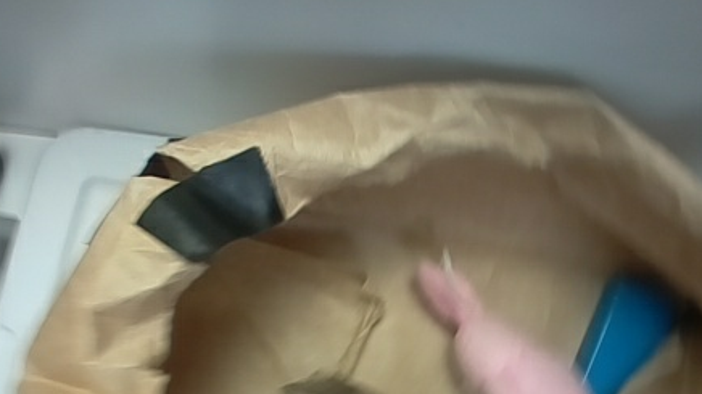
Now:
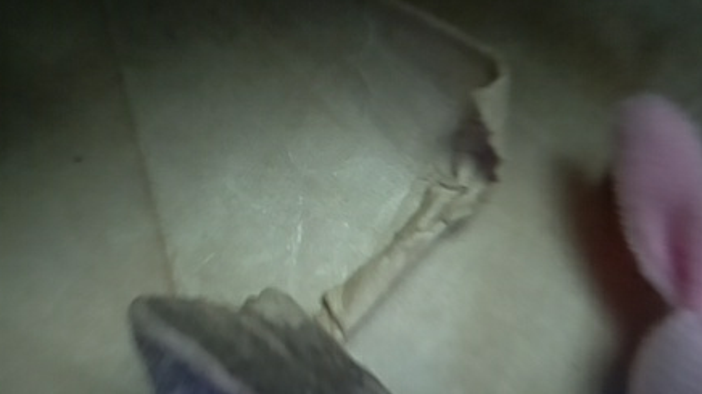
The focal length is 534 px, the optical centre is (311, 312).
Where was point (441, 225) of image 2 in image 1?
[370, 325]
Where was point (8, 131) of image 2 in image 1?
[217, 344]
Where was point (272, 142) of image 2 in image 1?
[303, 317]
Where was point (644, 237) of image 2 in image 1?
[437, 309]
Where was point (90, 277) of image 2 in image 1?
[260, 382]
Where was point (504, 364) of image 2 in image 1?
[411, 365]
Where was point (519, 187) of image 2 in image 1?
[396, 298]
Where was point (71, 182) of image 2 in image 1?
[243, 354]
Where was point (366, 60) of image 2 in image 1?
[325, 276]
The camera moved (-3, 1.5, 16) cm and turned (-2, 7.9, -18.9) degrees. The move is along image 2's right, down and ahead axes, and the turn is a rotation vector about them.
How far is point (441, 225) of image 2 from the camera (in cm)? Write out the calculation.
In image 1: (370, 325)
Lens distortion: small
Without the rotation = (370, 325) rotated by (2, -7.9, 18.9) degrees = (293, 313)
Disparity in x = 293 - 441 = -148 px
Pixels from centre = 293 - 311 = -18 px
Depth = (focal length * move right - pixels from centre * move ahead) / disparity = (534 * (-3) - (-18) * 16) / (-148) = (-1602 - (-288)) / (-148) = -1314 / (-148) = 8.9 cm
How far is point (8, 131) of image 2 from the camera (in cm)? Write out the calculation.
In image 1: (217, 344)
Lens distortion: too large to triangulate
Depth ≈ 8.3 cm
